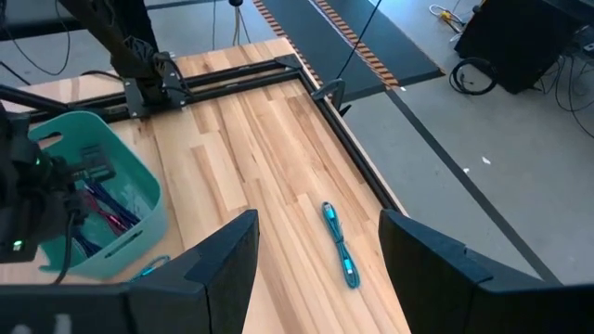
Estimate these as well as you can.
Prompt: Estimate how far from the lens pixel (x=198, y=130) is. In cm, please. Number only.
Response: 70

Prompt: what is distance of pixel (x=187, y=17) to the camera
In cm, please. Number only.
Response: 251

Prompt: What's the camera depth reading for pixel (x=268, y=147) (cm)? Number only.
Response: 69

